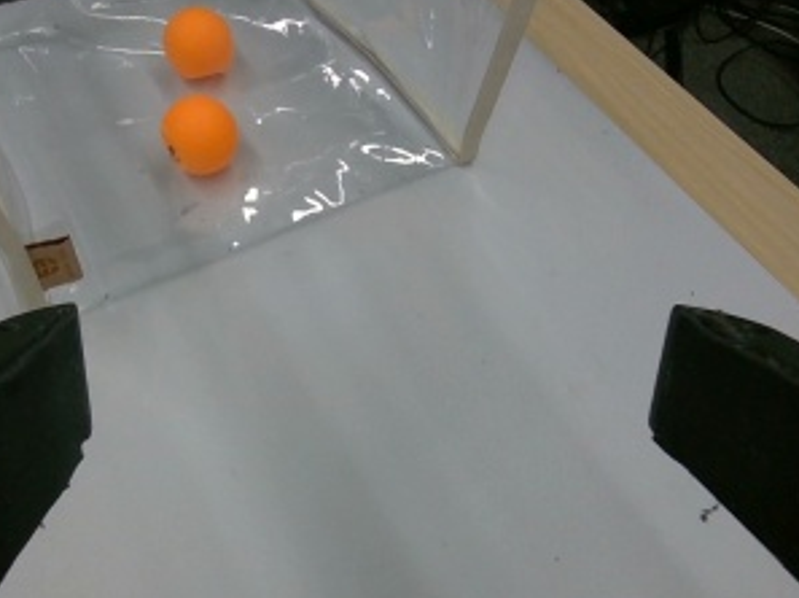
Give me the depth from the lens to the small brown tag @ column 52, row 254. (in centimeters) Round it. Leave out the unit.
23
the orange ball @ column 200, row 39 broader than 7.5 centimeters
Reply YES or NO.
NO.
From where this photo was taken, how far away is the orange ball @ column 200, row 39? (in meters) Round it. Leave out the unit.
0.33
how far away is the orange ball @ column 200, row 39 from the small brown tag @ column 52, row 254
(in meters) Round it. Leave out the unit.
0.17
